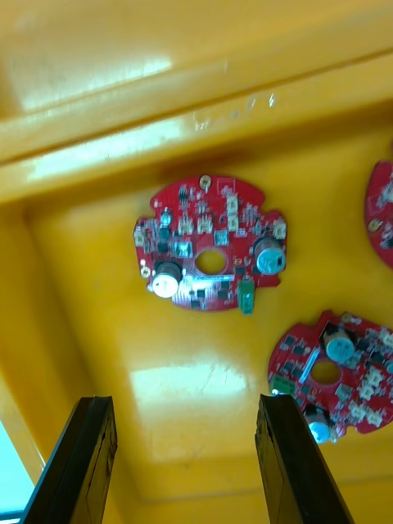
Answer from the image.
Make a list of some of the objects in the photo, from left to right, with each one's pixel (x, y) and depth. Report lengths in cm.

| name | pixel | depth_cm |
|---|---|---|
| yellow plastic bin | [105, 104] | 12.5 |
| red circuit board | [193, 215] | 18.7 |
| red circuit board | [362, 398] | 21.3 |

